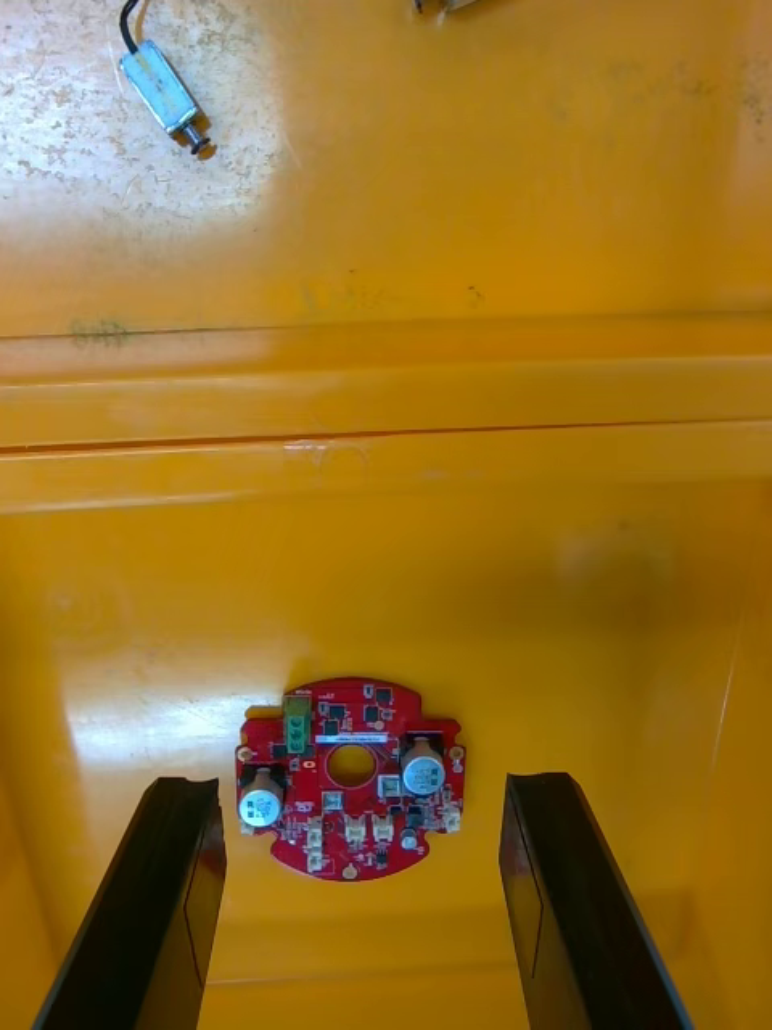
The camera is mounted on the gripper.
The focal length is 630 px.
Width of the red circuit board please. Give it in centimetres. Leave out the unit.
9.1
